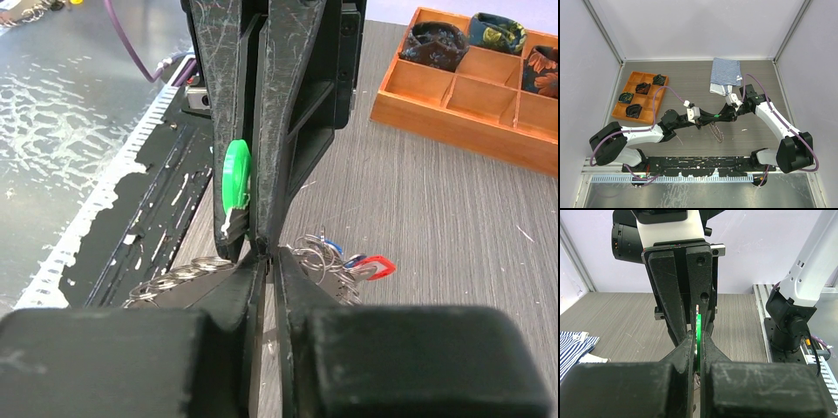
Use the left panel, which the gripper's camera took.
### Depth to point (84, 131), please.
465mm

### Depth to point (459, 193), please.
418mm

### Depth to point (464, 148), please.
459mm

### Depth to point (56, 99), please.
501mm

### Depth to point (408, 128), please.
471mm

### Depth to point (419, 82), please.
499mm

